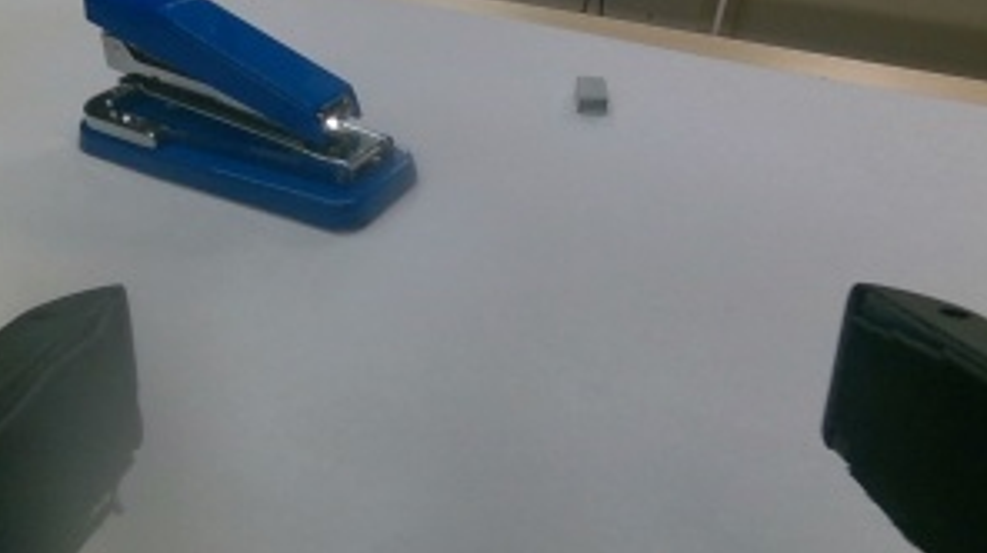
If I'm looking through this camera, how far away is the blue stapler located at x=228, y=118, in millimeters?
261 mm

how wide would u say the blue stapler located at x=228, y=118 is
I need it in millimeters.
58 mm

